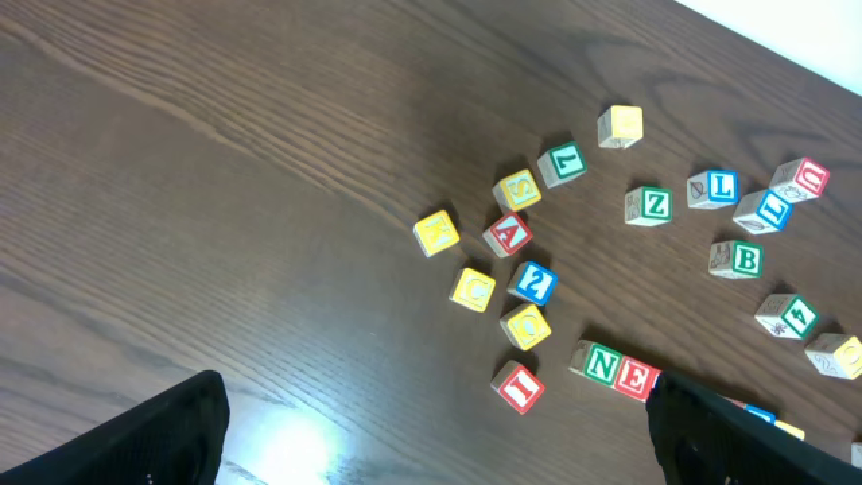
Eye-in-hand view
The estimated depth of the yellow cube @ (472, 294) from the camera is 375 mm.
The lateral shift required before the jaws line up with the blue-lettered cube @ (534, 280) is 87 mm right.
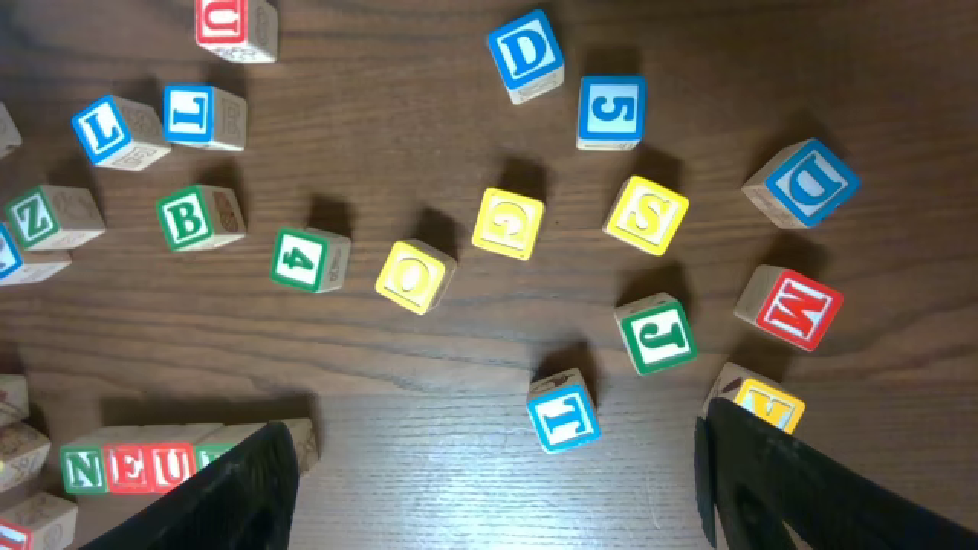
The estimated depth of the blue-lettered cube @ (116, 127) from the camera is 274 mm.
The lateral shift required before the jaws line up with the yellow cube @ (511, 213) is 12 mm right.
